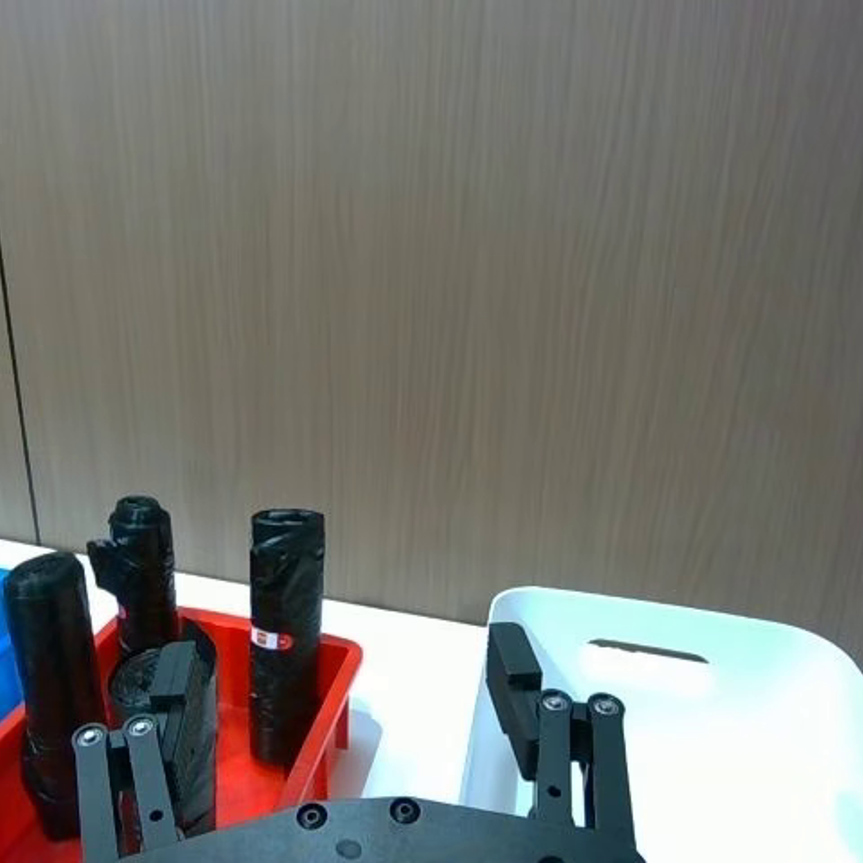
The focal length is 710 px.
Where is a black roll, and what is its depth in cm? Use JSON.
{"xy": [288, 540], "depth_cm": 41.9}
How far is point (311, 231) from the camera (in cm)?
56.0
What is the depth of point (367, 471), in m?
0.608
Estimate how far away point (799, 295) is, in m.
0.465
